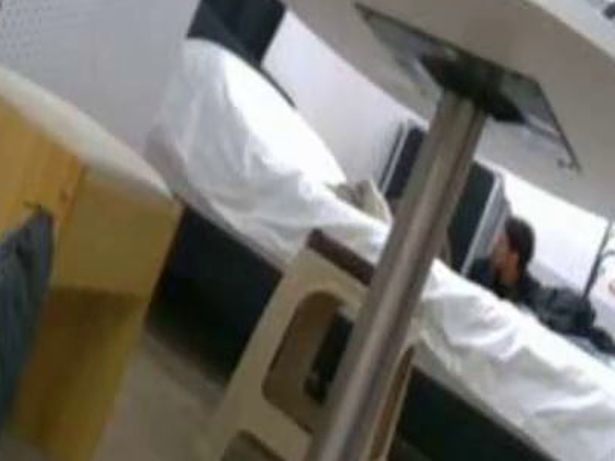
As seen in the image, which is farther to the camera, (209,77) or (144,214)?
(209,77)

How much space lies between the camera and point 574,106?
0.914 metres

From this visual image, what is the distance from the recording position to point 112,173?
3.374ft

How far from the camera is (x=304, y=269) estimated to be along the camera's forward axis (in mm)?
1732

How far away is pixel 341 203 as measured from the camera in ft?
7.287

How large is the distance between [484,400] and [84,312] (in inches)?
47.91

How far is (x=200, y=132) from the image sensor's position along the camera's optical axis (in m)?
2.435

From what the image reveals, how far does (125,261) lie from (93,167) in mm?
206

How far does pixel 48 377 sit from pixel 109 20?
1.694 ft

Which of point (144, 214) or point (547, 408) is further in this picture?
point (547, 408)

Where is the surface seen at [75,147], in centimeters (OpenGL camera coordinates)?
(-30.0, 8.1, -95.2)

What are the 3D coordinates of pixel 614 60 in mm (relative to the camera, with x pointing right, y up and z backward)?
(307, 128, -745)

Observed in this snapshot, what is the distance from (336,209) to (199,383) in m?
0.561

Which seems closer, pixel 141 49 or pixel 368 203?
pixel 141 49

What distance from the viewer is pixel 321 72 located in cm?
399.9

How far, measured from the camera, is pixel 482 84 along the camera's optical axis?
1.029m

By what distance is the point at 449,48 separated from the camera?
977 mm

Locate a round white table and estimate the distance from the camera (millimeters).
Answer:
(496, 19), 817 millimeters
